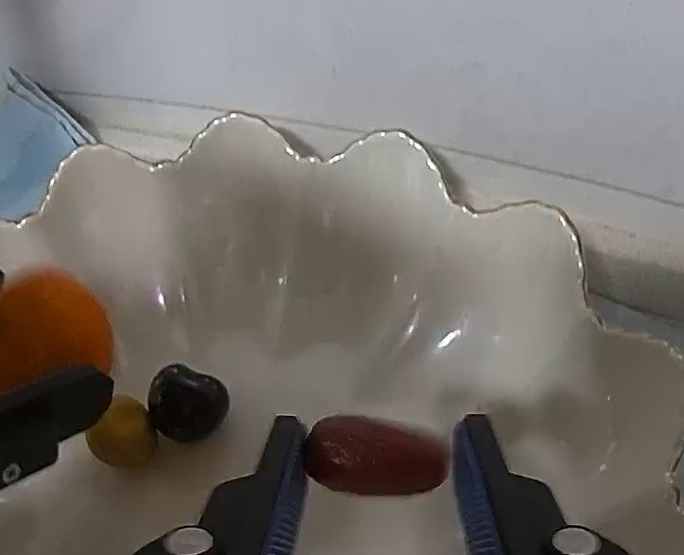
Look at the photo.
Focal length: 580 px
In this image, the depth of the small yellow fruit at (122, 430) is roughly 18.6 cm.
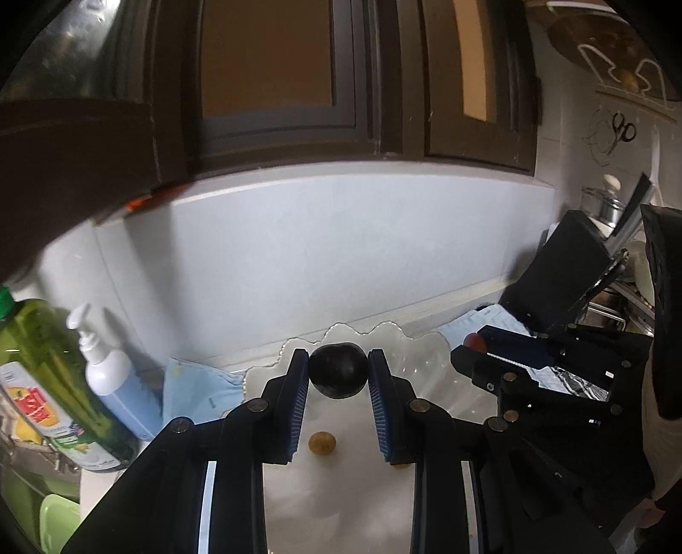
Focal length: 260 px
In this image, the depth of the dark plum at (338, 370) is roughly 10.6 cm.
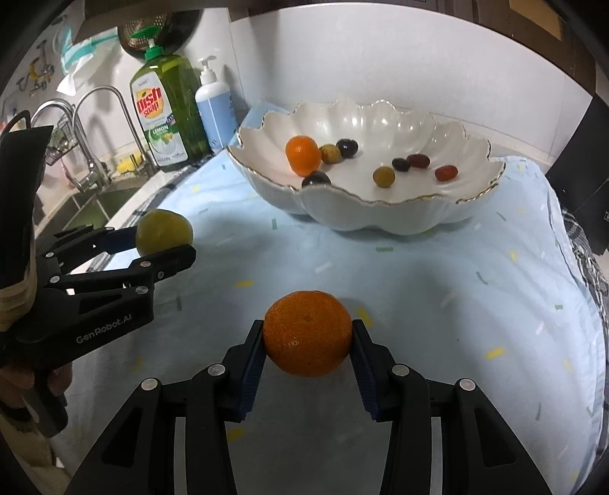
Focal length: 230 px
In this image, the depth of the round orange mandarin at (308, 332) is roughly 9.7 cm.
